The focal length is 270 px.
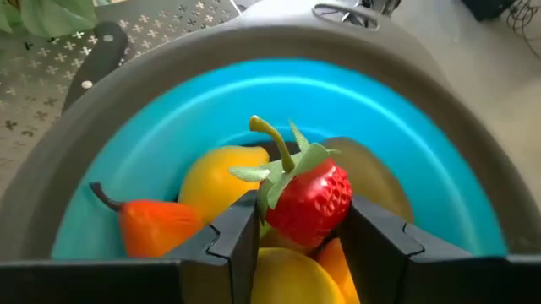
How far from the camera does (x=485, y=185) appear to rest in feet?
0.42

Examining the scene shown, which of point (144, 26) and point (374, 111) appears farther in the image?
point (144, 26)

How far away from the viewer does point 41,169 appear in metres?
0.08

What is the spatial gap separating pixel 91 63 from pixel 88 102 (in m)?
0.11

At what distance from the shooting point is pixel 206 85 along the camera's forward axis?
0.13 m

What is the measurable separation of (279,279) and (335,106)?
0.10m

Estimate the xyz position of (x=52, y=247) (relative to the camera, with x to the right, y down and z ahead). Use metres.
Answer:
(-0.070, 0.030, 0.085)

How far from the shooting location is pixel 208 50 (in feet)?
0.39

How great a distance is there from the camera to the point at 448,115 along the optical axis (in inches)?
5.28

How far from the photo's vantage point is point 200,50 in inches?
4.65

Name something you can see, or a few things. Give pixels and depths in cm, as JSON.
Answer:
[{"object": "yellow lemon", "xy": [215, 182], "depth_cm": 13.2}, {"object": "red strawberry", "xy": [312, 200], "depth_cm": 8.2}, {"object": "blue bowl", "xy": [439, 169], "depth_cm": 13.9}]

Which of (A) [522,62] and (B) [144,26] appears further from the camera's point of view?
(A) [522,62]

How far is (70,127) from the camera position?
0.302 feet

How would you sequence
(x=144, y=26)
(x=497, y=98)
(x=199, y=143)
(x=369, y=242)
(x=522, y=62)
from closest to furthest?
(x=369, y=242), (x=199, y=143), (x=144, y=26), (x=497, y=98), (x=522, y=62)

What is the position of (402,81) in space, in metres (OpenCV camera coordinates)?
(0.064, -0.036, 0.138)

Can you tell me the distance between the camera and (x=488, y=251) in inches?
4.75

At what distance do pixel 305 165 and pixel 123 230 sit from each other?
0.250 feet

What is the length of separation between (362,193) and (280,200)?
0.198ft
